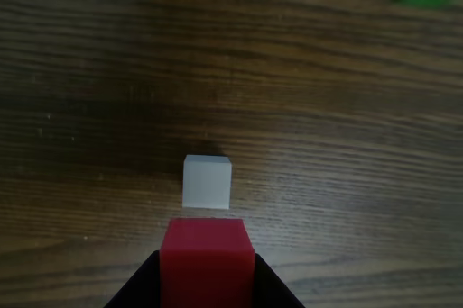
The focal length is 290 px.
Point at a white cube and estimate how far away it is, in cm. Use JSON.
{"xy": [208, 183], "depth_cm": 16.6}
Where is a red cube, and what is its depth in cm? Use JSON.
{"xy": [208, 252], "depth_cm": 8.3}
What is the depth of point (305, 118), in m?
0.179
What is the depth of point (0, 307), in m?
0.198
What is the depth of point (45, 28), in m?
0.172
